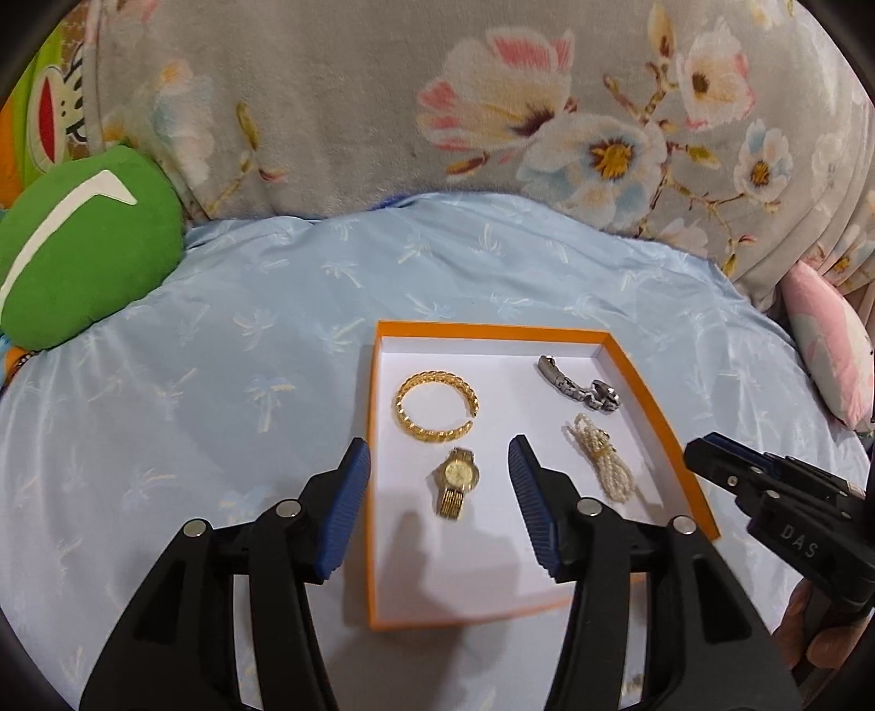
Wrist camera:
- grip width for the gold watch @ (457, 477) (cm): 2.1
